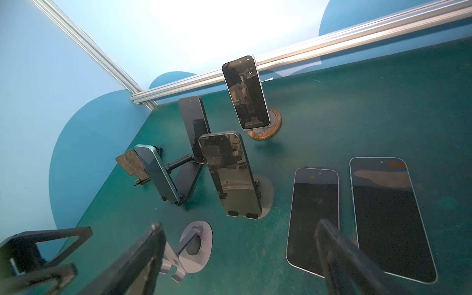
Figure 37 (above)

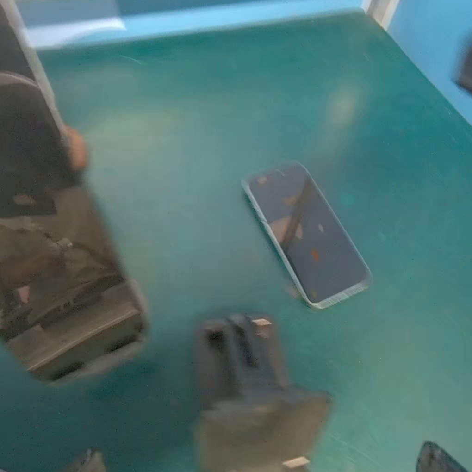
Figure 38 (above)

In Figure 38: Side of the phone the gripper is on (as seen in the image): left
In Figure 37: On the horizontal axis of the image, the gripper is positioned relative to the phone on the left.
